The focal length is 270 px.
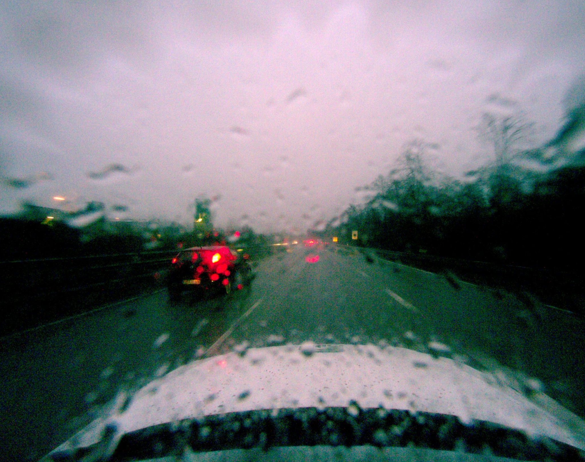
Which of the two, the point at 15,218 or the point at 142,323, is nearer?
the point at 142,323

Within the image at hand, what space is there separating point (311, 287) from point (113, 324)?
5411 mm

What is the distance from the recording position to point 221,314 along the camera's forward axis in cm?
606

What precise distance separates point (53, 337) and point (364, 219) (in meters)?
59.1

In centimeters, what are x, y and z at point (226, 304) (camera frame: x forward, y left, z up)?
(663, 153, -173)

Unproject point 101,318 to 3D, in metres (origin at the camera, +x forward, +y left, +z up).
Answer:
(5.87, 3.82, -1.74)

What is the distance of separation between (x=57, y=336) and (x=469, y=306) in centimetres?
803

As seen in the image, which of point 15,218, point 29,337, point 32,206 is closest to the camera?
point 29,337

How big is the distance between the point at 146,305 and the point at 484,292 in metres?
9.07

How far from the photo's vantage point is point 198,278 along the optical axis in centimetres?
645

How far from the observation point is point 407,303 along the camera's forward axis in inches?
254

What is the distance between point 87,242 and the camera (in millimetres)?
26580

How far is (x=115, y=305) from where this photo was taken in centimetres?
621

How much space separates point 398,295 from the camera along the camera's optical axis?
7.29m

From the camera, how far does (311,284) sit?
9754 millimetres

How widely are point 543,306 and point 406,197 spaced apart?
26347mm

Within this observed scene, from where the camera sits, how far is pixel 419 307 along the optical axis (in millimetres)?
5999

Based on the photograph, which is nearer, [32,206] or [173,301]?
[173,301]

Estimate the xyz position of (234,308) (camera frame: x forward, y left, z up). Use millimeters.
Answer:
(6376, 1306, -1743)

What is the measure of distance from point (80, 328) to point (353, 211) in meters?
58.4

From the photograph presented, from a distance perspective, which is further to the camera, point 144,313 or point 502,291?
point 502,291

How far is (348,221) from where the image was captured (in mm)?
60981

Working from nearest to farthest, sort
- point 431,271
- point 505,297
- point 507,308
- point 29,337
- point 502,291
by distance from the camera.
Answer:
point 29,337, point 507,308, point 505,297, point 502,291, point 431,271
